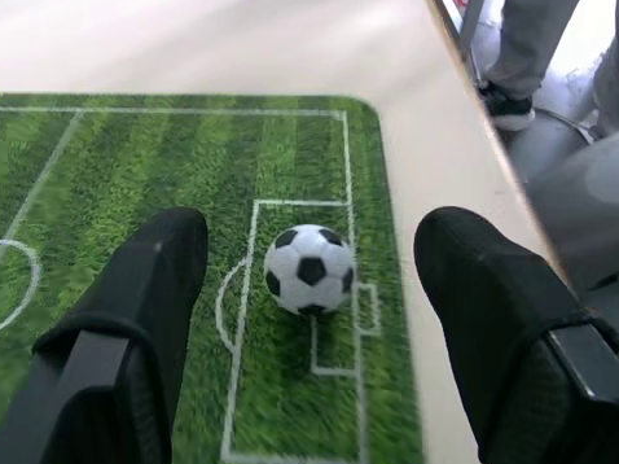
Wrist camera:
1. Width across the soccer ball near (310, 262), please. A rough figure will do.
about 2 cm
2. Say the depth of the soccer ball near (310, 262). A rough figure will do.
about 12 cm
